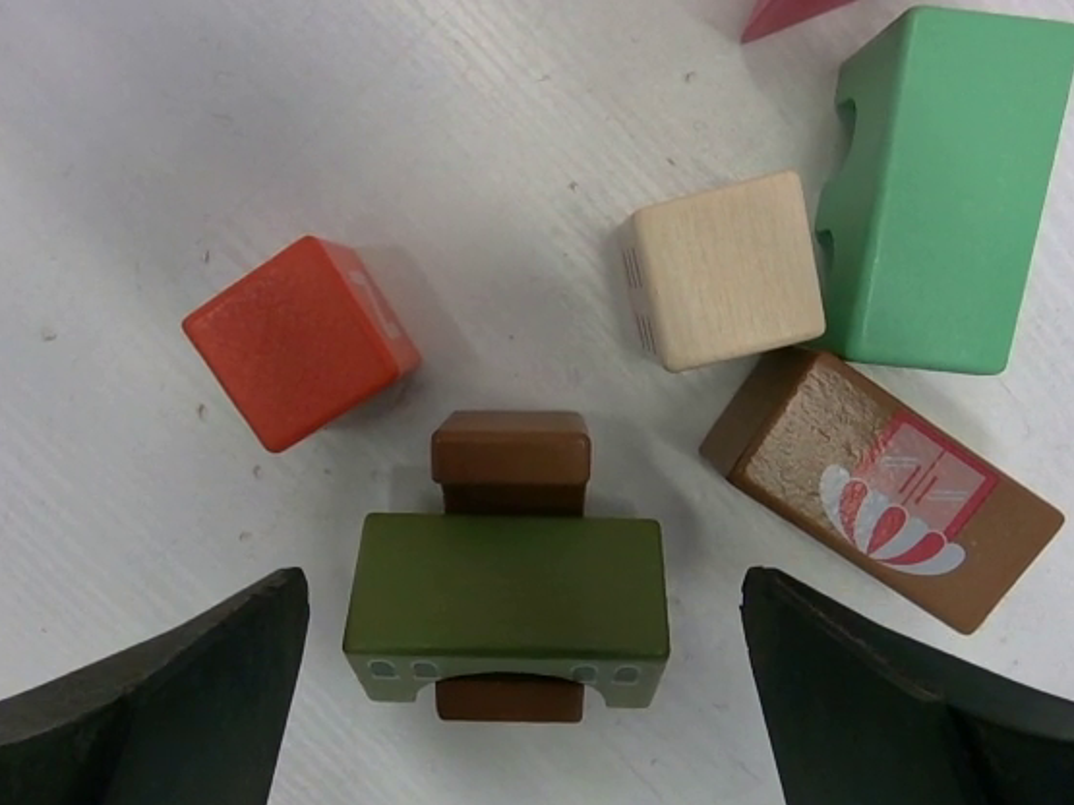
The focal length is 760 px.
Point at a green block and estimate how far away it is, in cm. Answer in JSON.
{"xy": [953, 101], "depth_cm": 12.4}
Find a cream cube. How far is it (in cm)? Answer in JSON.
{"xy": [720, 269], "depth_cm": 13.0}
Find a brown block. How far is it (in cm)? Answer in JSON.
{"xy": [811, 436], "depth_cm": 13.7}
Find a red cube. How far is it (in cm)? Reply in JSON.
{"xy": [302, 339], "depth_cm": 13.4}
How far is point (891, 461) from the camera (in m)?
0.138
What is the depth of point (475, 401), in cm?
16.4
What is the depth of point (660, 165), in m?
0.153
